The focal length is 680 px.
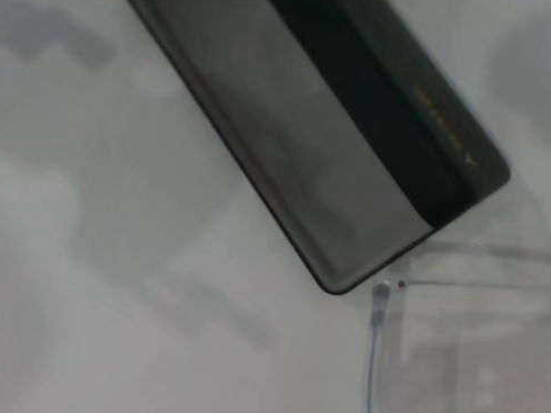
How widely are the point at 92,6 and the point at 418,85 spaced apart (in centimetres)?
13.9

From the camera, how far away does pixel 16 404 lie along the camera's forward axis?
10.45 inches

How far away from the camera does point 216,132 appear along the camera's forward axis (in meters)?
0.273

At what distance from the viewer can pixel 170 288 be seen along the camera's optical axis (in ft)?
0.871

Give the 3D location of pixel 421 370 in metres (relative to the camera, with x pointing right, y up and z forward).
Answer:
(0.054, -0.061, 0.252)

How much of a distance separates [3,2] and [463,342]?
0.761 feet

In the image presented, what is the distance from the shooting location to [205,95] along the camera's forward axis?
271mm

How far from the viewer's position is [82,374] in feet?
0.868

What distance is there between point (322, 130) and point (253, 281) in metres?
0.064

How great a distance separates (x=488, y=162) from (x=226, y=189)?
0.333 ft

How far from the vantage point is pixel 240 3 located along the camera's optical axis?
0.273m

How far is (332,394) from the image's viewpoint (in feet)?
0.834

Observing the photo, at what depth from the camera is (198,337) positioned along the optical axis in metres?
0.262

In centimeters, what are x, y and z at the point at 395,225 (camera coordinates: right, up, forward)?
(4.5, -0.7, 25.7)

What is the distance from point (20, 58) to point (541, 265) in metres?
0.223

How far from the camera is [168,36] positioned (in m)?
0.273

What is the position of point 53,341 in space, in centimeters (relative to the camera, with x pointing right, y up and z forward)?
(-8.5, -5.2, 26.7)

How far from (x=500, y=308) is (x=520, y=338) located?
13 mm
